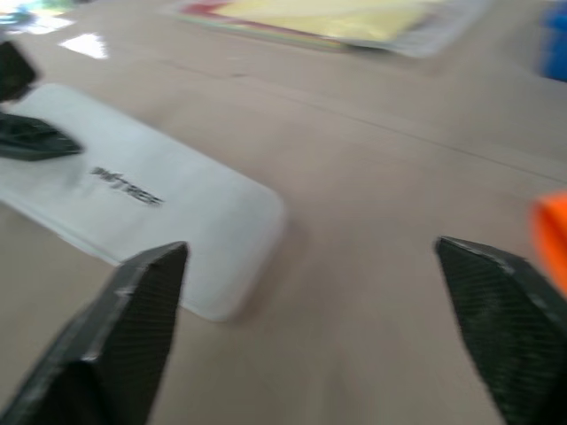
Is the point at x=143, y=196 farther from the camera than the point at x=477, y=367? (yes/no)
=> yes
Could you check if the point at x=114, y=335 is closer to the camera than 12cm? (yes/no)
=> yes
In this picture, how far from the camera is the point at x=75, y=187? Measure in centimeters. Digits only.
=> 21
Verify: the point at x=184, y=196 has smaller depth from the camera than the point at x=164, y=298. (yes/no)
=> no
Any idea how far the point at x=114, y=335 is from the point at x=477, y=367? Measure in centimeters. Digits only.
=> 8
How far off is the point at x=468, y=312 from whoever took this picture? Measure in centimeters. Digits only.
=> 8
